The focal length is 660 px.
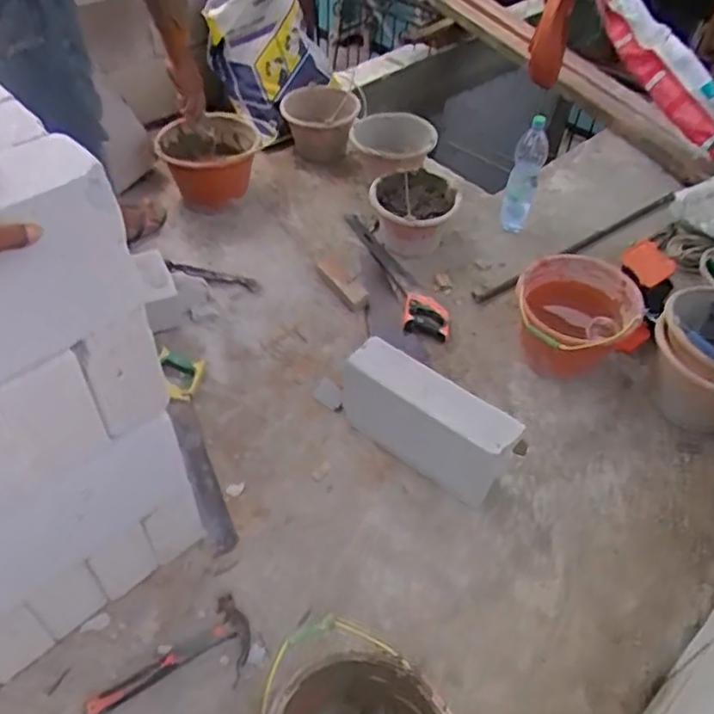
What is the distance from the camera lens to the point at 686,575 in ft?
4.095

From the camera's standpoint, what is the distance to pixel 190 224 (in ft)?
6.142

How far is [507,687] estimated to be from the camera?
1.113 metres

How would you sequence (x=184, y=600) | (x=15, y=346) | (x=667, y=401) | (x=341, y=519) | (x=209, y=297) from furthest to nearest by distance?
(x=209, y=297), (x=667, y=401), (x=341, y=519), (x=184, y=600), (x=15, y=346)

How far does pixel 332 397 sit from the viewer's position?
1.402 metres

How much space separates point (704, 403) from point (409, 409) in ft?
2.131

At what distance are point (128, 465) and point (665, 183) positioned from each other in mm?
1795

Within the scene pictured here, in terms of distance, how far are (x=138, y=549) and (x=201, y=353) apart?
528 millimetres

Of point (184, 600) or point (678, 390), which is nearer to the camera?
point (184, 600)

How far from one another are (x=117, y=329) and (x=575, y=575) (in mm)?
910

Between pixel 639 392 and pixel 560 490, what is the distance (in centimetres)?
34.9

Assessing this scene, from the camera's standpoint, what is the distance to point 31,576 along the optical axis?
0.962 metres

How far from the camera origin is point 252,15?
2.035 metres

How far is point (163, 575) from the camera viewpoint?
1188 millimetres

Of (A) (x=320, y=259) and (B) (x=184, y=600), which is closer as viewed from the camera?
(B) (x=184, y=600)

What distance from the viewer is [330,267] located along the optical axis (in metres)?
1.708

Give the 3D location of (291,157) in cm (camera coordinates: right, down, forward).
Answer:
(-20.9, -63.3, 210.4)

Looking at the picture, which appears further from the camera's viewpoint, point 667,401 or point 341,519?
point 667,401

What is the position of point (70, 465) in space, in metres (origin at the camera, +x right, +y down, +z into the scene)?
(-0.380, 0.145, 0.879)

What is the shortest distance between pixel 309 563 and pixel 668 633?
2.092 ft

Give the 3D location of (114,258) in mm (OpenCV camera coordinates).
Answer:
(-271, -110, 740)

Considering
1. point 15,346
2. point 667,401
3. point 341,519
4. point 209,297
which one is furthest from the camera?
point 209,297

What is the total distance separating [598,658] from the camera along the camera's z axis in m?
1.126
